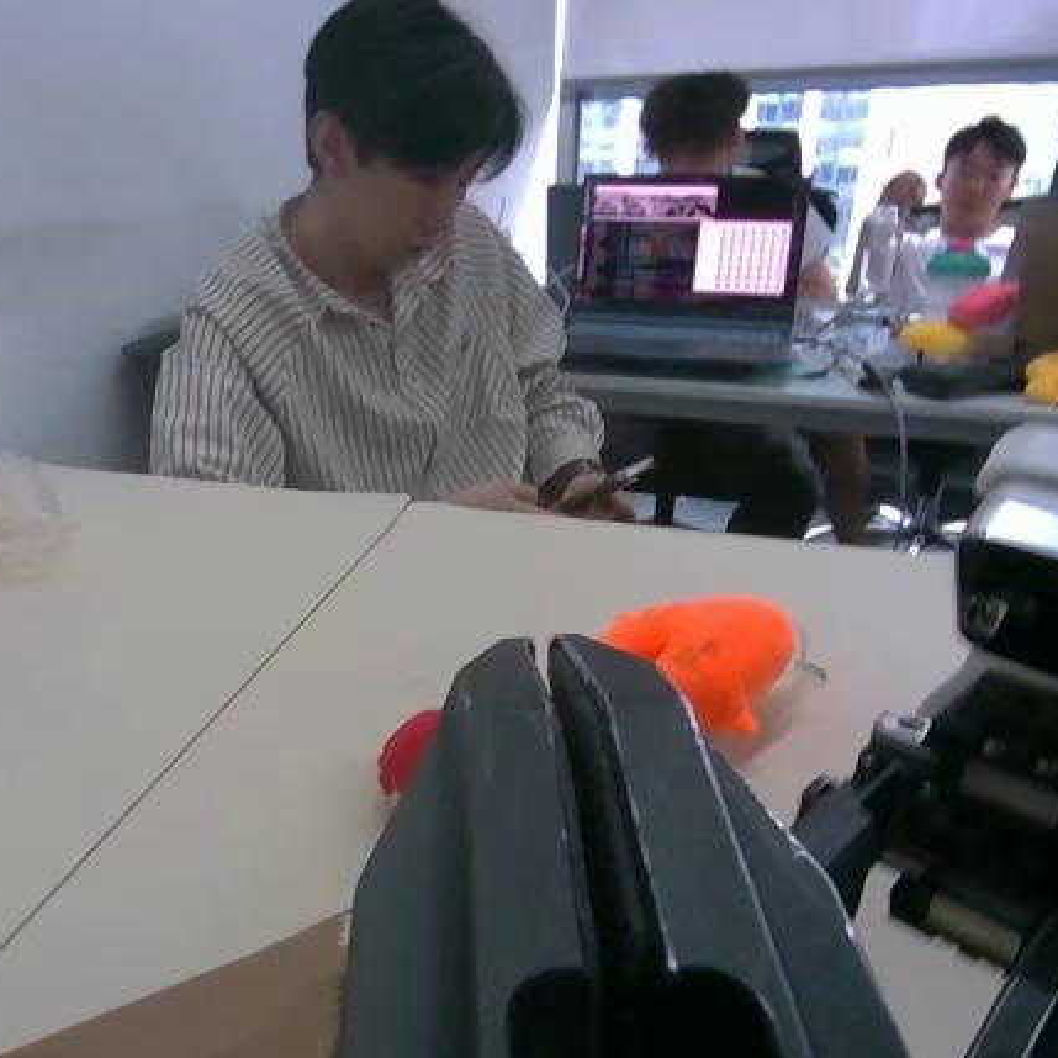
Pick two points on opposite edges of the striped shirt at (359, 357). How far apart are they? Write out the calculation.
Actual size ≈ 46.0 cm
Endpoints: (161, 367), (560, 347)
Size in the image = √((560 - 161)² + (367 - 347)²) = 400 px
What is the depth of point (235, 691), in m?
0.535
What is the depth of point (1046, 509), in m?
0.188
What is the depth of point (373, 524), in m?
0.768
